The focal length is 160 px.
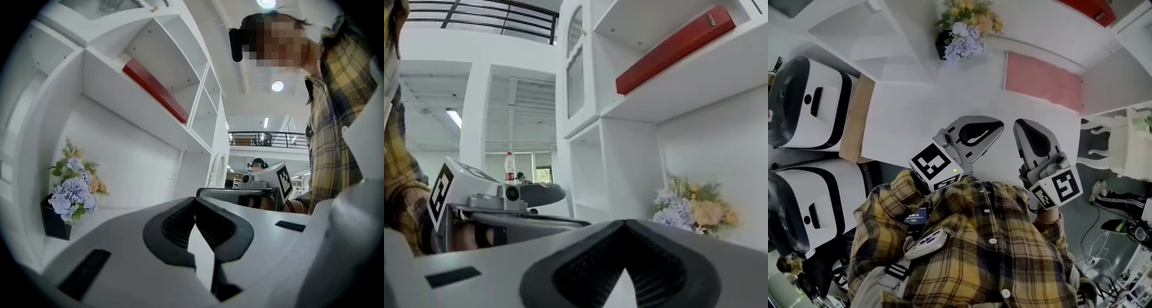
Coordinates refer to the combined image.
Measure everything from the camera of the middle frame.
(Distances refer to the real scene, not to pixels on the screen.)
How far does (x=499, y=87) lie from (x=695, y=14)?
8.767ft

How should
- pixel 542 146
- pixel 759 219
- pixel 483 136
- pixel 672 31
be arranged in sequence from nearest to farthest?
pixel 759 219, pixel 672 31, pixel 483 136, pixel 542 146

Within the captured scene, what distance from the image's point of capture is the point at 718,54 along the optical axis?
0.154 m

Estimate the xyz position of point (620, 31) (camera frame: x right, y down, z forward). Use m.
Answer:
(0.130, -0.429, 0.469)

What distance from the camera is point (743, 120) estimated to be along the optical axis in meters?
0.262

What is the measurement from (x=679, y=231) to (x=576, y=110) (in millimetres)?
565

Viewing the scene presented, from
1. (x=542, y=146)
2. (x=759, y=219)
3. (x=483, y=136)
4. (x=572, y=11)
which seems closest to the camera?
(x=759, y=219)

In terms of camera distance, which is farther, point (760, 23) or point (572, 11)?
point (572, 11)

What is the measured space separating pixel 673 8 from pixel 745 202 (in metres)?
0.616

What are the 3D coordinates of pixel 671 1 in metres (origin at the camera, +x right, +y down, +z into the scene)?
(0.248, -0.457, 0.311)

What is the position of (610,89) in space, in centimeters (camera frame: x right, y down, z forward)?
(9.8, -19.5, 46.9)

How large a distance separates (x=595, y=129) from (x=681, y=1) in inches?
19.17

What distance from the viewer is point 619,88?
33.2cm

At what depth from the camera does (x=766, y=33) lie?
85mm

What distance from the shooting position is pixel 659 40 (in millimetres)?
486

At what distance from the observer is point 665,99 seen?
0.331 m

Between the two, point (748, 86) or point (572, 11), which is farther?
point (572, 11)

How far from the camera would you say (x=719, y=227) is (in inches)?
12.42

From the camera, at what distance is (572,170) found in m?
0.681

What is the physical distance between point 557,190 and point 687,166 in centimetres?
92.1

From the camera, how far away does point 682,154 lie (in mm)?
445

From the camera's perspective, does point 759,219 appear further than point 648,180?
No

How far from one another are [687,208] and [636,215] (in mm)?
163
